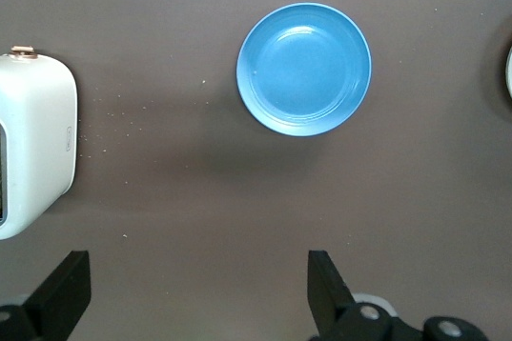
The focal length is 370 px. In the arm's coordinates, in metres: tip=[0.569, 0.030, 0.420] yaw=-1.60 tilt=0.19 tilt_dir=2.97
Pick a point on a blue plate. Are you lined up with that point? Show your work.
Blue plate: at (303, 69)
Going straight down, the gripper lands at: (223, 83)
Error right in the picture ≈ 0.122 m
Error up in the picture ≈ 0.022 m
Picture right, in the arm's axes = (cos(yaw), sin(yaw)) = (cos(-1.60), sin(-1.60)) = (-0.029, -1.000)
Picture up, in the arm's axes = (-sin(yaw), cos(yaw)) = (1.000, -0.029)
Move = error right × picture right + error up × picture up = 0.122 × (-0.029, -1.000) + 0.022 × (1.000, -0.029) = (0.018, -0.123) m
Goal = tip + move = (0.569, 0.030) + (0.018, -0.123) = (0.587, -0.093) m
Length of the move = √(0.018² + (-0.123)²) = 0.124 m
Lined up (within 0.02 m)? 0.124 ≥ 0.02, so no
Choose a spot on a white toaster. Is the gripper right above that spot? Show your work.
White toaster: at (28, 143)
Going straight down, the gripper lands at: (223, 83)
Error right in the picture ≈ -0.233 m
Error up in the picture ≈ -0.041 m
Picture right, in the arm's axes = (cos(yaw), sin(yaw)) = (cos(-1.60), sin(-1.60)) = (-0.029, -1.000)
Picture up, in the arm's axes = (-sin(yaw), cos(yaw)) = (1.000, -0.029)
Move = error right × picture right + error up × picture up = -0.233 × (-0.029, -1.000) + (-0.041) × (1.000, -0.029) = (-0.034, 0.234) m
Goal = tip + move = (0.569, 0.030) + (-0.034, 0.234) = (0.535, 0.264) m
Length of the move = √((-0.034)² + 0.234²) = 0.236 m
Lined up (within 0.02 m)? 0.236 ≥ 0.02, so no
